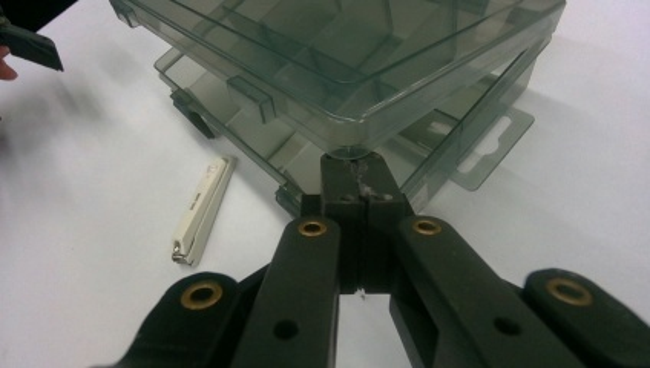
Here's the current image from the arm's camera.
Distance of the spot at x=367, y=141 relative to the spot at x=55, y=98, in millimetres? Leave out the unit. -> 383
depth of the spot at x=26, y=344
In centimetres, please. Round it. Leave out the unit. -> 20
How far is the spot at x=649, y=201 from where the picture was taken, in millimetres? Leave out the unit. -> 138
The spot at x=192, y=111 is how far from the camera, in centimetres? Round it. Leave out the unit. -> 21
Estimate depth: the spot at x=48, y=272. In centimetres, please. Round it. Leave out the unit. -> 22
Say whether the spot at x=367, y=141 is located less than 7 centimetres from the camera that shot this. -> No
